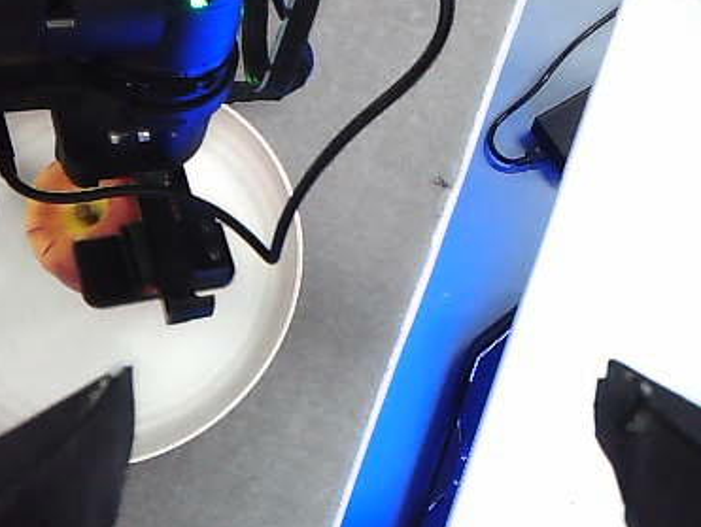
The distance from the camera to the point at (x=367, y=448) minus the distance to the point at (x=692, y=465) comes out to 33 cm.
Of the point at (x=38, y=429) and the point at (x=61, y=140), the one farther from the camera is the point at (x=61, y=140).
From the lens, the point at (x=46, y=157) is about 46 cm away.
